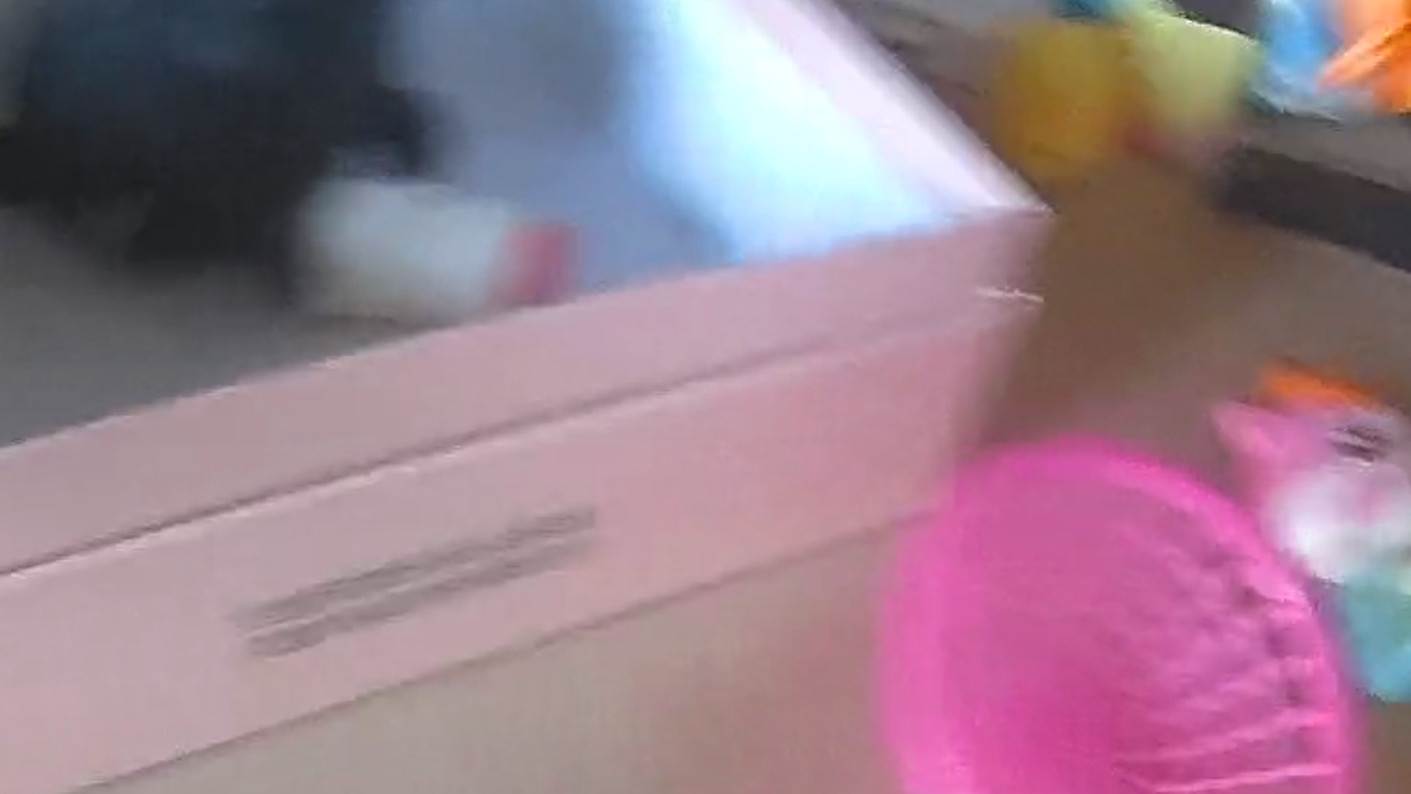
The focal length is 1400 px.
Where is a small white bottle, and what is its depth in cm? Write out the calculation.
Pixel: (421, 255)
Opposite edges: (297, 236), (564, 273)
Apparent size = √((564 - 297)² + (273 - 236)²) = 270 px
Actual size ≈ 4.9 cm
Depth = focal length × actual size / apparent size = 1400 × 4.9 / 270 = 25.4 cm
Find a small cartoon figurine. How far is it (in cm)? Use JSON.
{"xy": [1380, 536], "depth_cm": 22.6}
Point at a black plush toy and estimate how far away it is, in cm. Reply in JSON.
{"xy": [199, 66], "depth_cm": 20.9}
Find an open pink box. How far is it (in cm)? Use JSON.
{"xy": [311, 536], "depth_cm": 17.2}
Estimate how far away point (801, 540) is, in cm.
23.6
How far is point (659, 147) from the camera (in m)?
0.289
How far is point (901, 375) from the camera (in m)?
0.211
